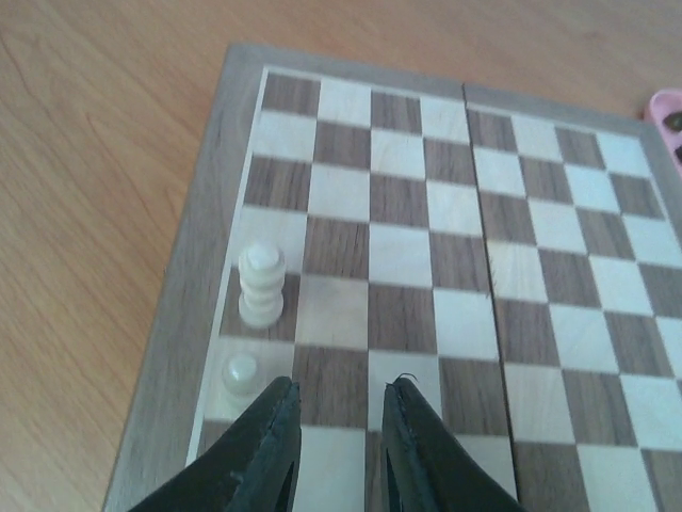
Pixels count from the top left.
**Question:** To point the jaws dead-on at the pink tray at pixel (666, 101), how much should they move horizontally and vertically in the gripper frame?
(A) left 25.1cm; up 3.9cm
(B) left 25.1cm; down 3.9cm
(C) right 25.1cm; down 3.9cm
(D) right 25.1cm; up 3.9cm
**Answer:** D

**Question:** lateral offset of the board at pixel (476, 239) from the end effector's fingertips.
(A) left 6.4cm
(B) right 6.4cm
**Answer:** B

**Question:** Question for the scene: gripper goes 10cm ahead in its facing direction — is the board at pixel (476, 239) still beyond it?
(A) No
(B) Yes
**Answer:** B

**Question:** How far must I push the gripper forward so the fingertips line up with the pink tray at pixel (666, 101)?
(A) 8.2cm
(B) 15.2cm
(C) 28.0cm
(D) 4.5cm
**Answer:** C

